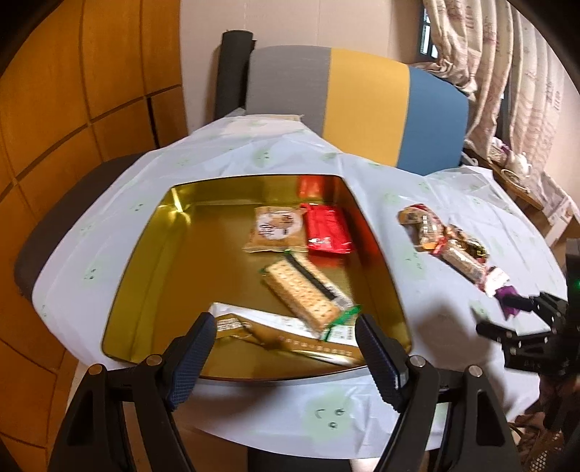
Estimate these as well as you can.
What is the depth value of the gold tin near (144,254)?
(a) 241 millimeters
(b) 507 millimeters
(a)
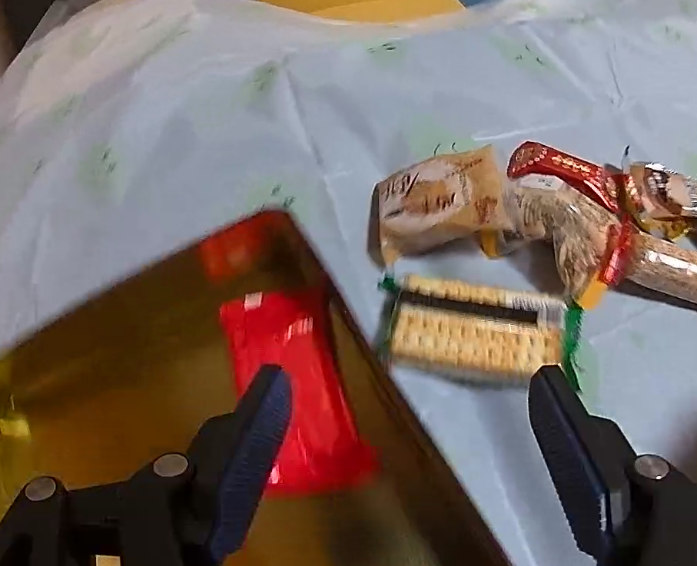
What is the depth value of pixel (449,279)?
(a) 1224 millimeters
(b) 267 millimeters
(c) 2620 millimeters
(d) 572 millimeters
(b)
